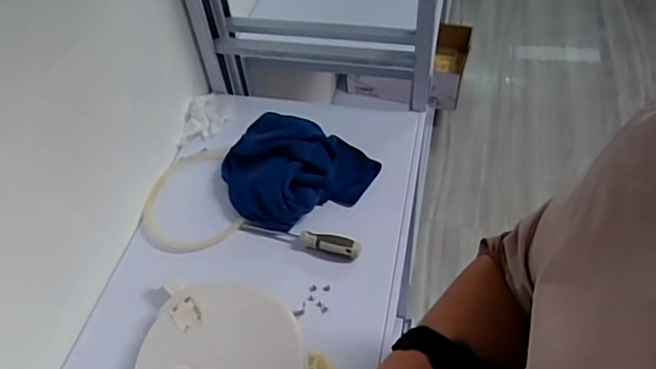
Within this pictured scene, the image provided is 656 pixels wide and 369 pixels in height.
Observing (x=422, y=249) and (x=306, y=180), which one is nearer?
(x=306, y=180)

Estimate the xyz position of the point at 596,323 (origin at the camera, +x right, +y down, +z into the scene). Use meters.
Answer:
(0.144, 0.074, 0.283)

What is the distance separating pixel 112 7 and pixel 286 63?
12.78 inches

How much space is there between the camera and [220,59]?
100.8 cm

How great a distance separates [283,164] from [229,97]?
0.976 feet

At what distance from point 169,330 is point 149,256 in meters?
0.156

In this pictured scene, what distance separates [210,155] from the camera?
91.7 centimetres

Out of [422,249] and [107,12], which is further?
[422,249]

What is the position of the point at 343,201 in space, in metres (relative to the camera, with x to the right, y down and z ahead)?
(0.025, 0.026, 0.831)

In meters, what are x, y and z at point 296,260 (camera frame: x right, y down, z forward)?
(-0.045, 0.110, 0.760)

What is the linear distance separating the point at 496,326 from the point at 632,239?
19.3 cm

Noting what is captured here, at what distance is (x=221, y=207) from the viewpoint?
82.0cm

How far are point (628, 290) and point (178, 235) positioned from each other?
2.123 feet

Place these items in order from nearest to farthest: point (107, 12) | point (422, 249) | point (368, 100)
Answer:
1. point (107, 12)
2. point (422, 249)
3. point (368, 100)

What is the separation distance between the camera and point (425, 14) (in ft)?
2.831

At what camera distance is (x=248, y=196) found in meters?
0.807

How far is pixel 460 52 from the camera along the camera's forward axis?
2.184 metres

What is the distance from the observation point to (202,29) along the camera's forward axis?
96.8cm

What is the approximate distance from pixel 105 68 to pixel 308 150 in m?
0.360

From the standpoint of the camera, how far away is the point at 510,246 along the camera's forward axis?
46.4 cm

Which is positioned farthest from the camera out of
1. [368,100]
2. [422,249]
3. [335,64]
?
[368,100]

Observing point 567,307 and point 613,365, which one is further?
point 567,307

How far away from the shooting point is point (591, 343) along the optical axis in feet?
0.916
